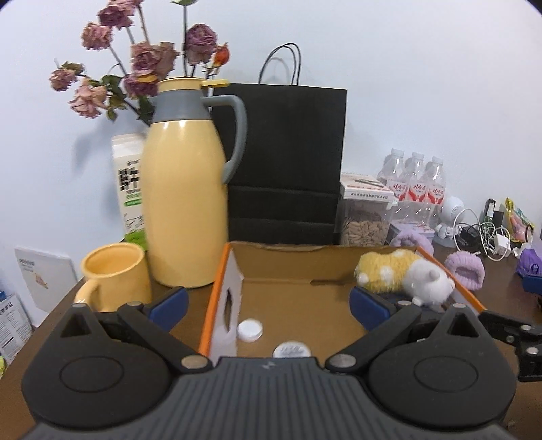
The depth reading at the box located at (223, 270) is 30.6 centimetres.
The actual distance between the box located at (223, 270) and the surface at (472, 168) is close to 73.4 centimetres.
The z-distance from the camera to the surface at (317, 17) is 43.2 centimetres.
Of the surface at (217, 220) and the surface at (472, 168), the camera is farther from the surface at (472, 168).
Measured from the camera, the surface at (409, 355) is 5.6 centimetres away.
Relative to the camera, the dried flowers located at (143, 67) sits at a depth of 30.5 centimetres.
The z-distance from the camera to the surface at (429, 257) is 35.7 centimetres.
